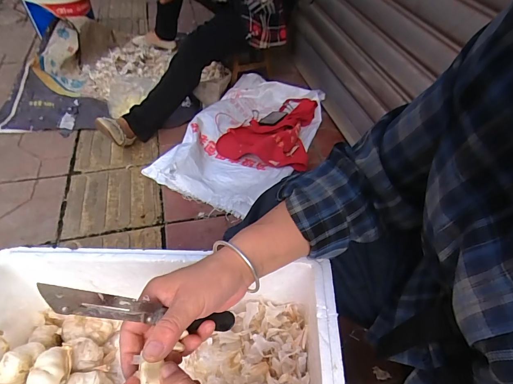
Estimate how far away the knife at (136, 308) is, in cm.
27.5
